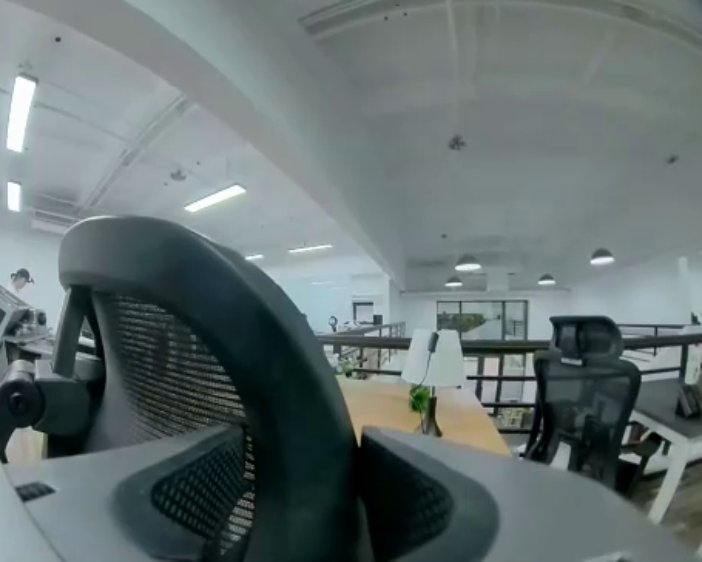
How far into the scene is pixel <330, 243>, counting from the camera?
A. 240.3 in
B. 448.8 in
A. 240.3 in
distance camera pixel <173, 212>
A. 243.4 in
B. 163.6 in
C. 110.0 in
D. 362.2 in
B. 163.6 in
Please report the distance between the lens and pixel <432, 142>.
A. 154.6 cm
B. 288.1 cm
B. 288.1 cm
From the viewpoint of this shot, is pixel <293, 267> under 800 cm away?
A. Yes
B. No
A. Yes
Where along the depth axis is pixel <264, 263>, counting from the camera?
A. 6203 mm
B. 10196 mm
A. 6203 mm
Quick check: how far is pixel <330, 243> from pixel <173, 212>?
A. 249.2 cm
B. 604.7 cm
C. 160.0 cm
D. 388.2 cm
D. 388.2 cm
